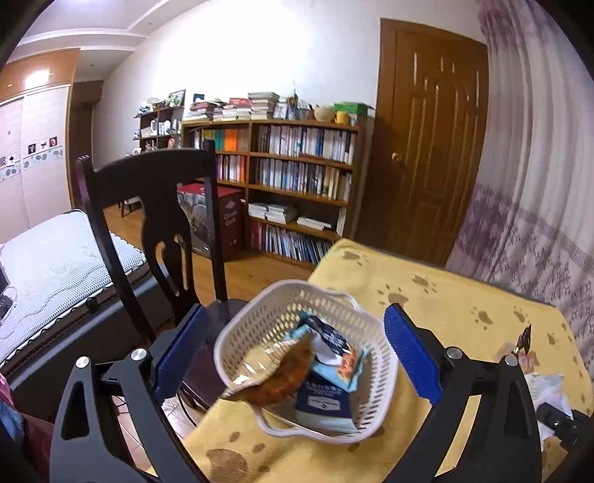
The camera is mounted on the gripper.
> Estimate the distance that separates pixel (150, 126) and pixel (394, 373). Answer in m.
3.12 m
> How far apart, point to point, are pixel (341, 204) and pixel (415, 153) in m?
0.67 m
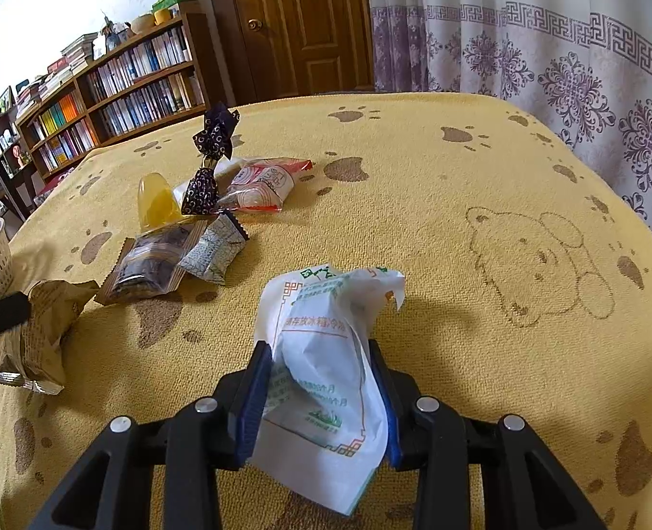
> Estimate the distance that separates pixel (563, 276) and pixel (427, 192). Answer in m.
0.12 m
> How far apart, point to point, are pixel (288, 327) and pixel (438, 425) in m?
0.06 m
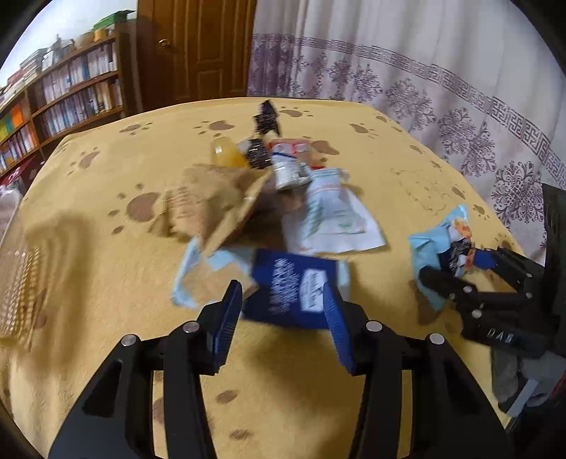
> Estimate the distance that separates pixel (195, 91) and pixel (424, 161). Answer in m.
1.54 m
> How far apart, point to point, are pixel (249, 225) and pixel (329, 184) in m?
0.08 m
